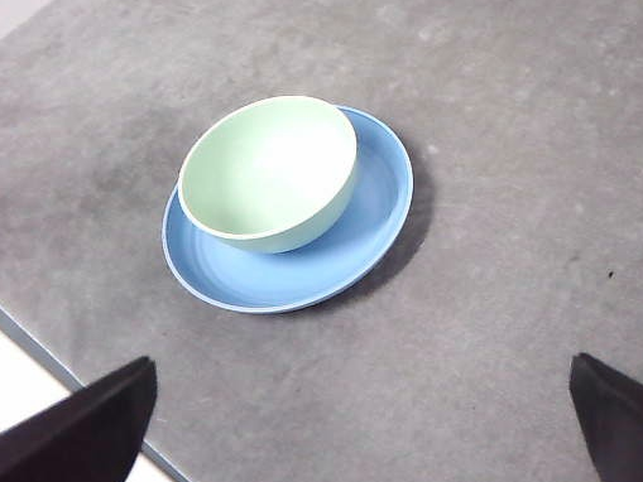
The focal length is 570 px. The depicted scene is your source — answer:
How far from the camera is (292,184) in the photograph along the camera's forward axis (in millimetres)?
459

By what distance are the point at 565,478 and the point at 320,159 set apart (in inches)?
10.91

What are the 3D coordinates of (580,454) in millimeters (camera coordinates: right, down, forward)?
(142, 118, 305)

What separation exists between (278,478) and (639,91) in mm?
386

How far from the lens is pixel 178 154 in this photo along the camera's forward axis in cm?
53.8

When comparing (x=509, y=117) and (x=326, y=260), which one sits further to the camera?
(x=509, y=117)

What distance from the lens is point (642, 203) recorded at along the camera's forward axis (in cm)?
37.6

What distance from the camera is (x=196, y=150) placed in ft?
1.453

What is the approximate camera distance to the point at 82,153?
575 mm

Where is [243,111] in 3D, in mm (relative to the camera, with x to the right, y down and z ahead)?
(-61, -102, 452)

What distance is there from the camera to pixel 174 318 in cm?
43.6

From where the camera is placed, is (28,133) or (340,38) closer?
(340,38)

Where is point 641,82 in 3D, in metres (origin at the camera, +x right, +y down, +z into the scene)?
(0.252, -0.125, 0.434)

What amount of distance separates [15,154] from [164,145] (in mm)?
170

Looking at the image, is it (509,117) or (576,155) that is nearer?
(576,155)

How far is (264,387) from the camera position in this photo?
38.1cm

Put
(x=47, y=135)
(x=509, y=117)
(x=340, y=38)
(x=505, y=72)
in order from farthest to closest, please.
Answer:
1. (x=47, y=135)
2. (x=340, y=38)
3. (x=505, y=72)
4. (x=509, y=117)

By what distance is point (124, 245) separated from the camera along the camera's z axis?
493 mm

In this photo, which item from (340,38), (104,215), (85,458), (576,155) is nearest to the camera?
(85,458)

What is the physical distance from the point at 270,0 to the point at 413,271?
39.7cm

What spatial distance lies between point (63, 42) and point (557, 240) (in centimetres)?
61.6

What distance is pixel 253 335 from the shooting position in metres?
0.408

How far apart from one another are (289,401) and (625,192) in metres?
0.271
